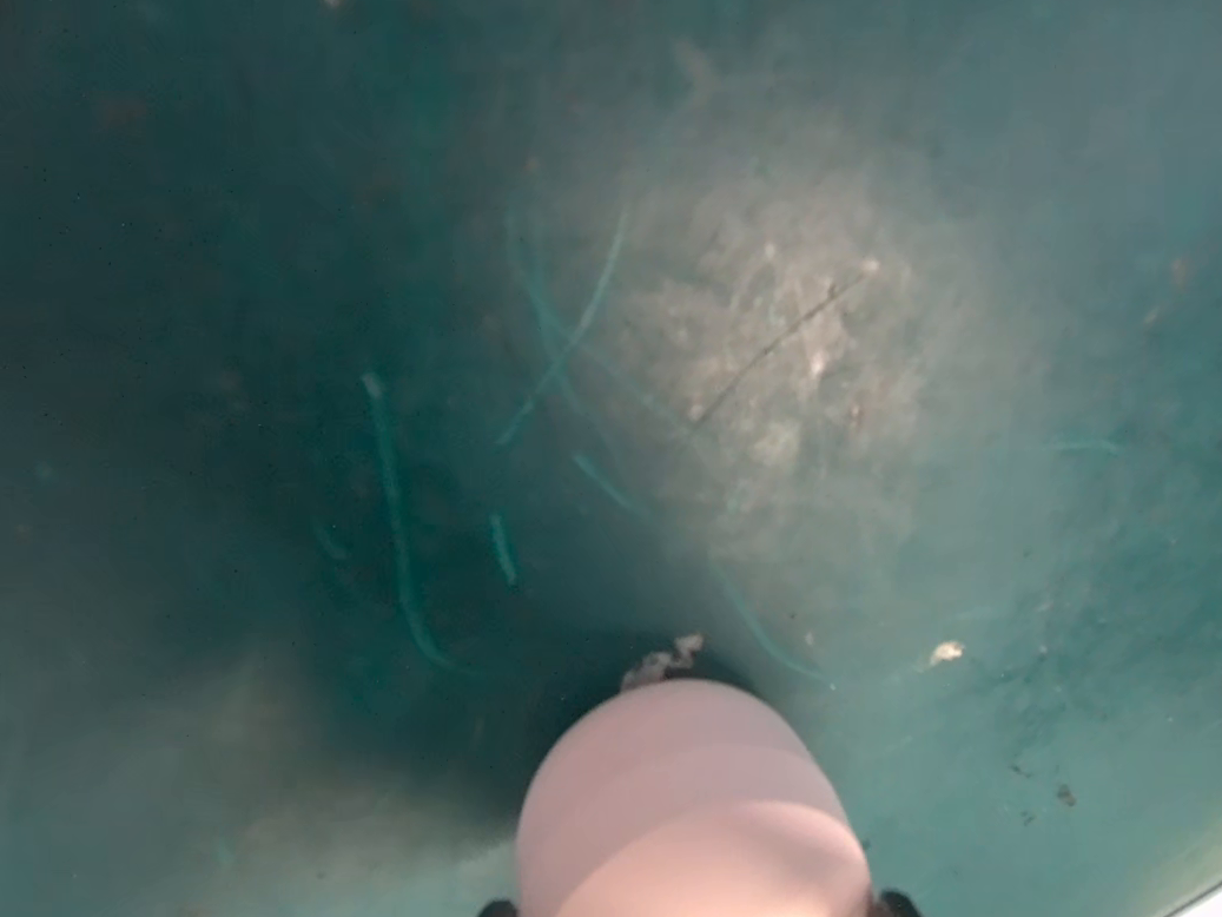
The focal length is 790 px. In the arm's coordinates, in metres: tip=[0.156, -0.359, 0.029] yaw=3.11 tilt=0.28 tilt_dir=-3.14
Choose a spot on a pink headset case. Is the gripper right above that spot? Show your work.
Pink headset case: at (684, 832)
Going straight down, the gripper lands at: (699, 913)
Gap right in the picture ~ -0.004 m
Gap up in the picture ~ 0.020 m
Picture right, in the arm's axes = (cos(yaw), sin(yaw)) = (cos(3.11), sin(3.11)) = (-1.000, 0.032)
Picture up, in the arm's axes = (-sin(yaw), cos(yaw)) = (-0.032, -1.000)
Move = gap right * picture right + gap up * picture up = -0.004 * (-1.000, 0.032) + 0.020 * (-0.032, -1.000) = (0.003, -0.020) m
Goal = tip + move = (0.156, -0.359) + (0.003, -0.020) = (0.159, -0.379) m
Length of the move = sqrt(0.003**2 + (-0.020)**2) = 0.02022 m
Lined up (within 0.02 m)? 0.02022 >= 0.02, so no
